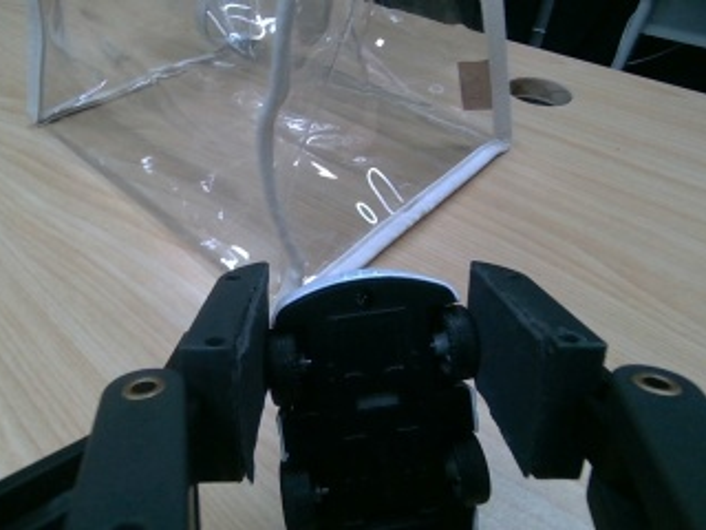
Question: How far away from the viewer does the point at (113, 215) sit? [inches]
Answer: 9.7 inches

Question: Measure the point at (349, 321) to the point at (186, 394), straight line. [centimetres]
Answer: 3.5 centimetres

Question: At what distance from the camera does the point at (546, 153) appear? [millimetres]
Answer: 310 millimetres

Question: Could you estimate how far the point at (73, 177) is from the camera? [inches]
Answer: 10.5 inches

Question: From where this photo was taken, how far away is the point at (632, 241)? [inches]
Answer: 10.0 inches

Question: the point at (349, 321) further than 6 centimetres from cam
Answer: yes

